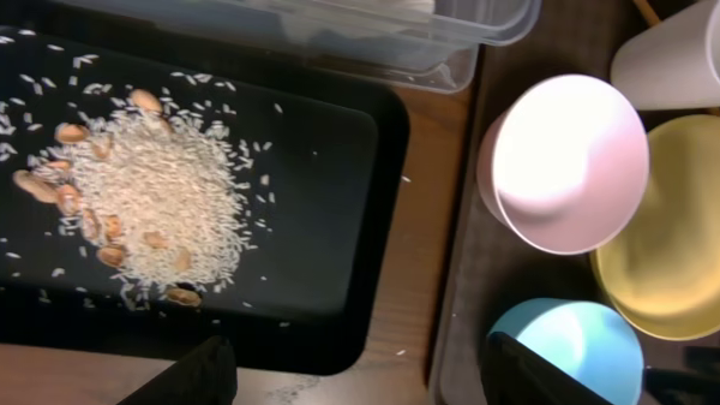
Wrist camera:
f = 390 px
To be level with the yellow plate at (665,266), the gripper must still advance 213 millimetres.
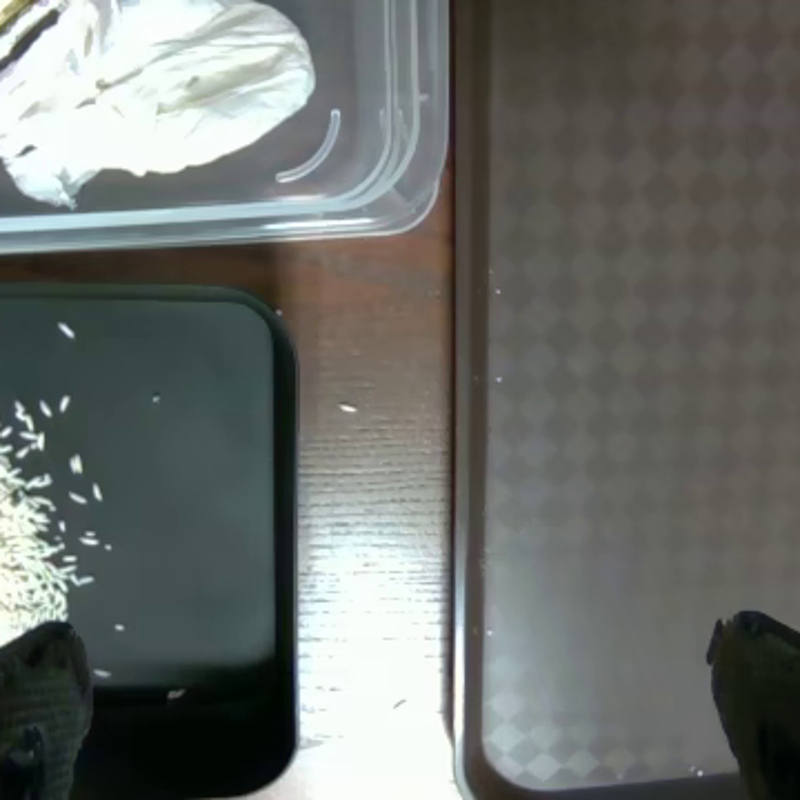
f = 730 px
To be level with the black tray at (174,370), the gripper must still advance 168 millimetres.
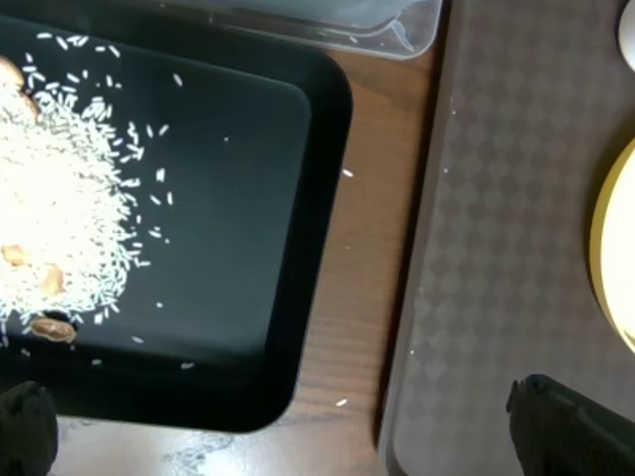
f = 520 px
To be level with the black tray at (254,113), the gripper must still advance 200 millimetres.
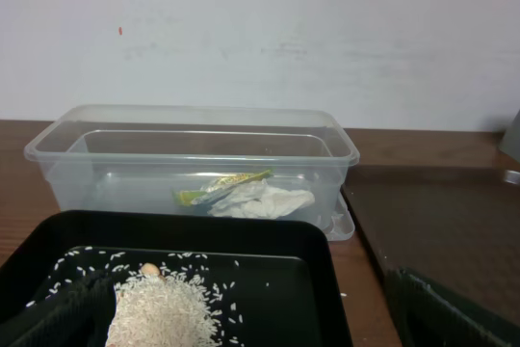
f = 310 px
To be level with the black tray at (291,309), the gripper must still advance 120 millimetres.
